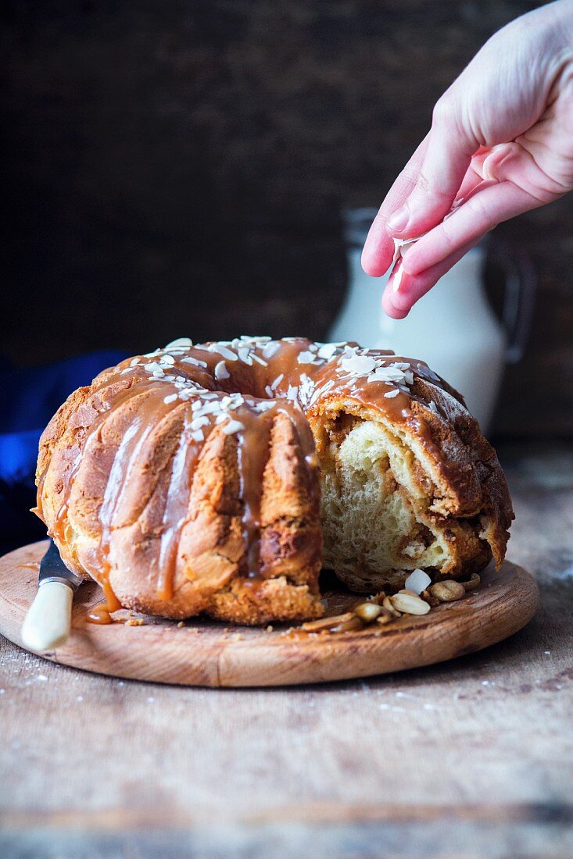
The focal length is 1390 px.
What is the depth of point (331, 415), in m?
0.720
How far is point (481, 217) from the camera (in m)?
0.733
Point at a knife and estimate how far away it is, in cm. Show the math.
Position in the image: (51, 604)
Endpoints: (41, 652), (55, 543)
Size in pixels = √((55 − 41)² + (652 − 543)²) = 110 px
Real size ≈ 5.1 cm
Depth = focal length × real size ÷ size in pixels = 1390 × 5.1 ÷ 110 = 64.4 cm
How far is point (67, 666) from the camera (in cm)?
66.3
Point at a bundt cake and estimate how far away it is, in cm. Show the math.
Position in the image: (266, 478)
Endpoints: (40, 481), (501, 474)
Size in pixels = √((501 − 40)² + (481 − 474)²) = 461 px
Real size ≈ 22.9 cm
Depth = focal length × real size ÷ size in pixels = 1390 × 22.9 ÷ 461 = 69.0 cm
